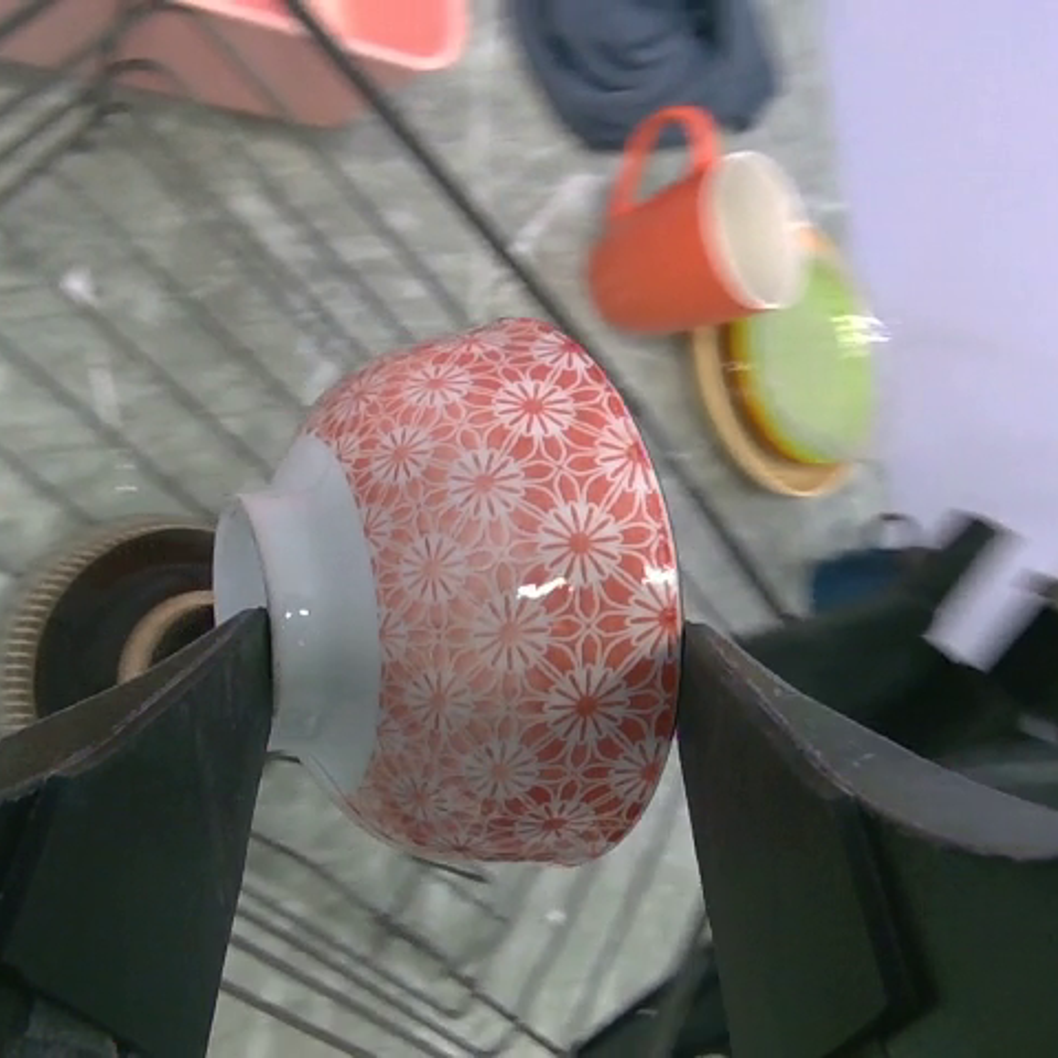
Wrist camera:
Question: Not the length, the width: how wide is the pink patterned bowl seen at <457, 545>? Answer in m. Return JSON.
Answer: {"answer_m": 0.066}

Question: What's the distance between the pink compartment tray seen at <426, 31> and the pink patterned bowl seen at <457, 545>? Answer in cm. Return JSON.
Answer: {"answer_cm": 31.2}

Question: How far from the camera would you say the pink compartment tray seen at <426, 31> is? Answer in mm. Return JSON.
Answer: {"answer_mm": 359}

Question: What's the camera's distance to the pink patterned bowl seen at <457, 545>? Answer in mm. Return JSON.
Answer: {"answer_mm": 132}

